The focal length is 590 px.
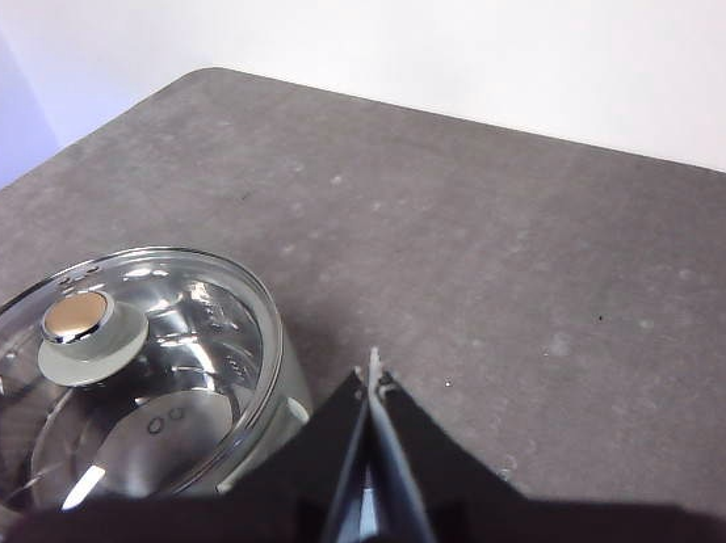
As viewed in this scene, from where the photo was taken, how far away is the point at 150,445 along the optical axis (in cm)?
49.8

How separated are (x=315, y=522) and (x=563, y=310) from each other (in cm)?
54.6

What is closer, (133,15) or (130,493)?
(130,493)

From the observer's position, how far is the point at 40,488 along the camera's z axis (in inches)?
17.73

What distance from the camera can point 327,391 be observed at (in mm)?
541

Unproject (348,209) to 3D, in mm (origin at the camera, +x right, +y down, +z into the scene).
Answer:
(-18, -77, 727)

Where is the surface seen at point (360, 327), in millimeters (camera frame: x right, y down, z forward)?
(-3, 56, 591)

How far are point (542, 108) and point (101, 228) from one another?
0.59 m

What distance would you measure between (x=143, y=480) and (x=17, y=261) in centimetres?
38.2

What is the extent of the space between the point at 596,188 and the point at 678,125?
12.1cm

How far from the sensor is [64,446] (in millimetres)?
483

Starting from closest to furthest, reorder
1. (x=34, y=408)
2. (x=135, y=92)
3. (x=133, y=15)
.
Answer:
1. (x=34, y=408)
2. (x=133, y=15)
3. (x=135, y=92)

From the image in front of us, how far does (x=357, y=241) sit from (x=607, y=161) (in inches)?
13.18

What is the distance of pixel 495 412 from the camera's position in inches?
19.93

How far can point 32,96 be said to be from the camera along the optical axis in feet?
4.61

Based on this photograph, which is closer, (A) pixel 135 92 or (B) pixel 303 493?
(B) pixel 303 493

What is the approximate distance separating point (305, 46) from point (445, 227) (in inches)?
16.99

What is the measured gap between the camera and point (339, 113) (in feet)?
2.95

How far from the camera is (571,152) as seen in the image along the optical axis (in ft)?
2.51

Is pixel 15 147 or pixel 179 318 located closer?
pixel 179 318

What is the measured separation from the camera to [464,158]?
2.564 feet

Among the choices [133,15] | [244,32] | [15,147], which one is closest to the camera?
[244,32]

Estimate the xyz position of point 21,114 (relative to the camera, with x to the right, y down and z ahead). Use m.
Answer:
(-0.797, -0.367, 1.399)
